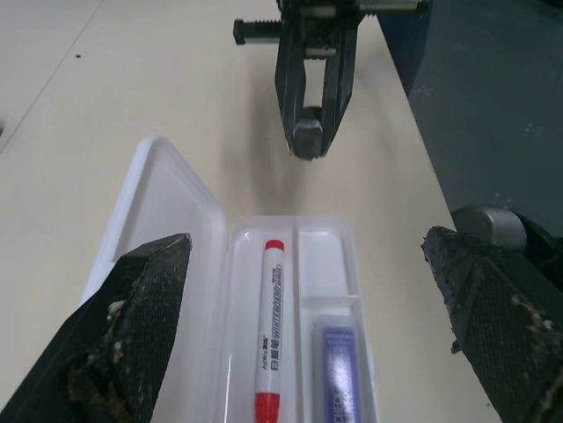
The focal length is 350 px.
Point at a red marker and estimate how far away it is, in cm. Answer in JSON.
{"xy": [269, 331], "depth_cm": 20.2}
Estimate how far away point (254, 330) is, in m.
0.204
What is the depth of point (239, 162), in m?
0.275
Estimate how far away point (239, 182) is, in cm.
26.3
